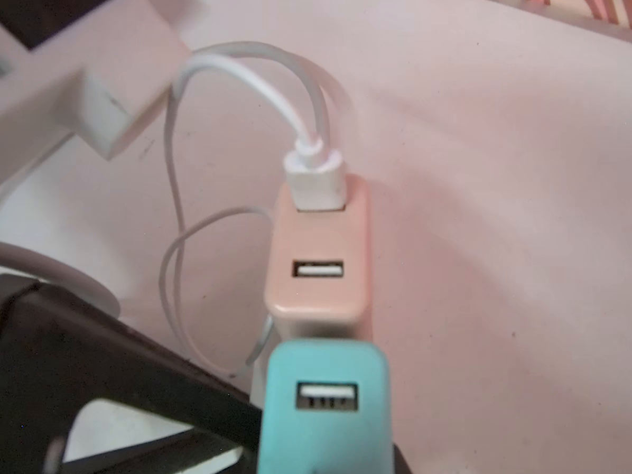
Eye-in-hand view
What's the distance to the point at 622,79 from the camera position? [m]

0.184 m

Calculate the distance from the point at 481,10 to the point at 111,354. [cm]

26.8 cm

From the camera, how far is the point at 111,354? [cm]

8.2 cm

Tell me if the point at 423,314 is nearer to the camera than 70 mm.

no

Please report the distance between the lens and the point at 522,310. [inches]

5.5 in

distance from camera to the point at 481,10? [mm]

232 mm

